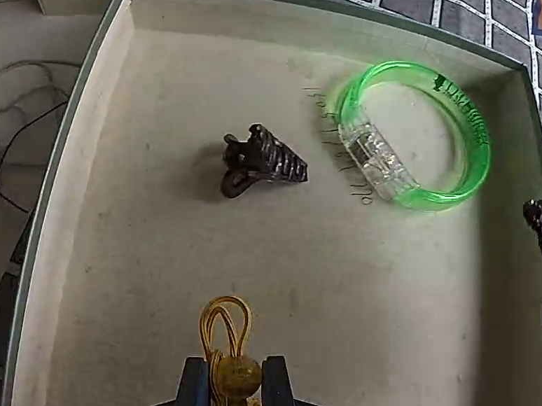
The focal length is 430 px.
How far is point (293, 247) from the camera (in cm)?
17.8
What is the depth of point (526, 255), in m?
0.175
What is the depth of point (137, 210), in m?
0.179
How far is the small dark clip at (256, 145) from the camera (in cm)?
16.9
